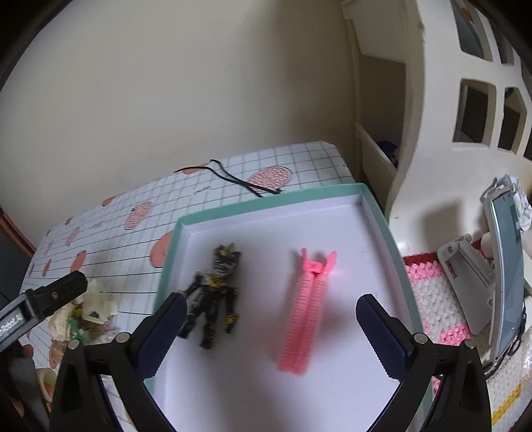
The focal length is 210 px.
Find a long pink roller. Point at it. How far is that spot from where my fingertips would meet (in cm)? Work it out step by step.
Where the fingertips would meet: pixel (270, 290), depth ≈ 12.9 cm
Long pink roller: pixel (296, 353), depth ≈ 13.0 cm
Ahead = object depth - fingertip depth = 13.0 - 12.9 = 0.1 cm
Right of the fingertips ≈ 1.9 cm
Down from the fingertips ≈ 5.0 cm
Total distance = √(ahead² + right² + down²) = √(0.1² + 1.9² + 5.0²) = 5.3 cm
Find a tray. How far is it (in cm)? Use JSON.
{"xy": [229, 387], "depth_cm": 13.8}
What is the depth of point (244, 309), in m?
0.182
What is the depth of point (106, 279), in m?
0.253
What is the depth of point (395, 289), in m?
0.153
